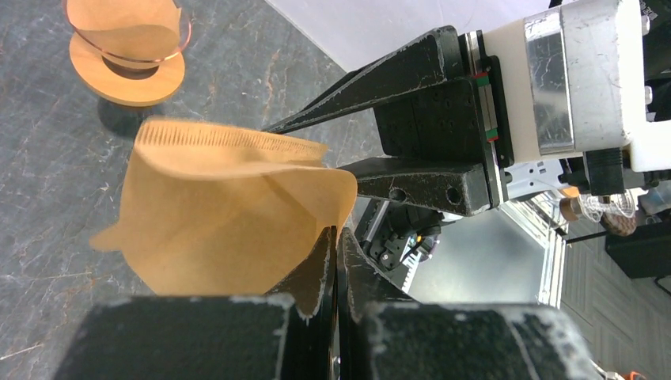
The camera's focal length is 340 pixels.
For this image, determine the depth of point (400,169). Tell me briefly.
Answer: Depth: 178 millimeters.
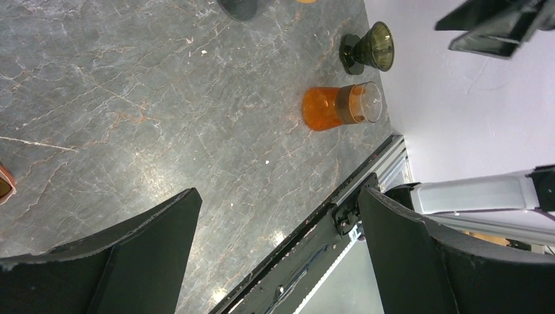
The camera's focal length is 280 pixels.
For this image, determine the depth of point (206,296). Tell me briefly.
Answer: Depth: 422 millimeters.
